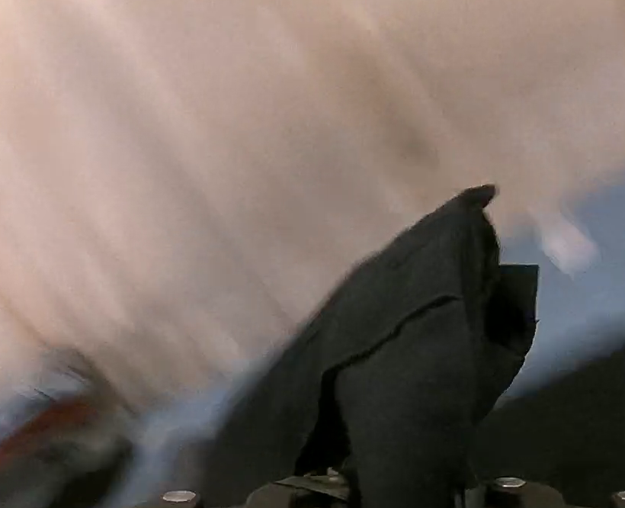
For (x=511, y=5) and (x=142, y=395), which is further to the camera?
(x=142, y=395)

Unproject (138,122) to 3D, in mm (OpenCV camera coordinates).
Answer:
(-223, -169, 699)

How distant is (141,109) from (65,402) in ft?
1.197

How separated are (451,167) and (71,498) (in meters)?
0.582

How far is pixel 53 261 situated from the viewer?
2.634ft

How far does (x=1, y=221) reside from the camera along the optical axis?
2.632 ft

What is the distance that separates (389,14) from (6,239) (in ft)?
2.097

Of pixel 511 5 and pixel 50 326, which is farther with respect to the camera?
pixel 50 326

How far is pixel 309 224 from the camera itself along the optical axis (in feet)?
2.290

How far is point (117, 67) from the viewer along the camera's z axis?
67.9 centimetres

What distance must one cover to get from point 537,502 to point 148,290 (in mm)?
749

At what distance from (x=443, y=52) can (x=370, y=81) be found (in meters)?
0.088

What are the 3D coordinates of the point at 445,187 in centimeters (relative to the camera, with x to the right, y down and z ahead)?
(15.0, -7.8, 64.6)

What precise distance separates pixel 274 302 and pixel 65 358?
38.1cm

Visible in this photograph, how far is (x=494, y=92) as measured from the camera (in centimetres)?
59.5

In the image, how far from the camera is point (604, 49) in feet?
1.786

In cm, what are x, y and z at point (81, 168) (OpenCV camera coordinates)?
(-31.6, -12.2, 73.8)

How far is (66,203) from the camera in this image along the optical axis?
0.763 m

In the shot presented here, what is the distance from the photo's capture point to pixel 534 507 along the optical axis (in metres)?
0.079

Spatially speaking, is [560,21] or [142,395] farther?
[142,395]

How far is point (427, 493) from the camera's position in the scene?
94 millimetres
